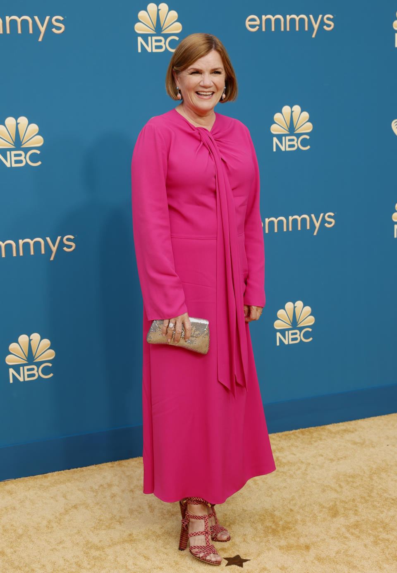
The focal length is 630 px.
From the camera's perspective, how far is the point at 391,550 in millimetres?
2006

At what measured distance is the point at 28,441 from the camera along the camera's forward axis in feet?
8.50

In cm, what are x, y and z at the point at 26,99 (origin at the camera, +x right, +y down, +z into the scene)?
(-65, -70, 237)

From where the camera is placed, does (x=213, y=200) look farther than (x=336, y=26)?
No

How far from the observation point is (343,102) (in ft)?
9.23

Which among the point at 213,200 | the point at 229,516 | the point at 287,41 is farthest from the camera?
the point at 287,41

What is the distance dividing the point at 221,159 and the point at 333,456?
57.3 inches

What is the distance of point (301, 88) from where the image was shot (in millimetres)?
2736

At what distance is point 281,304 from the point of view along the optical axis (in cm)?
289

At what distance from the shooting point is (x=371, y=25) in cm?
280

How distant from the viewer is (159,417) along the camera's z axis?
1946 millimetres

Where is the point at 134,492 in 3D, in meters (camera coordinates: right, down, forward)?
(-0.25, 0.80, 2.44)

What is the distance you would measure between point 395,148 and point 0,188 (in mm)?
1773

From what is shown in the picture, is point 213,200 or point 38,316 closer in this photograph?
point 213,200

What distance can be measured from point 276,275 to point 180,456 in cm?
114

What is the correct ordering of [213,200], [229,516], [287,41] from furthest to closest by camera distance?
[287,41]
[229,516]
[213,200]

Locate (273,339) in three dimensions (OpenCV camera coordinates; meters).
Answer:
(0.35, 0.24, 2.91)

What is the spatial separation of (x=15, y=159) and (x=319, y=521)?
67.7 inches

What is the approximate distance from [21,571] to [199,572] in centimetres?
54

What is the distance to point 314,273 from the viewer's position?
2918 millimetres

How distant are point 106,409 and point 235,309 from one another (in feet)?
3.38

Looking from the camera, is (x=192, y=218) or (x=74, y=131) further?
(x=74, y=131)

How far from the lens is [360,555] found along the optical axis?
6.50 feet
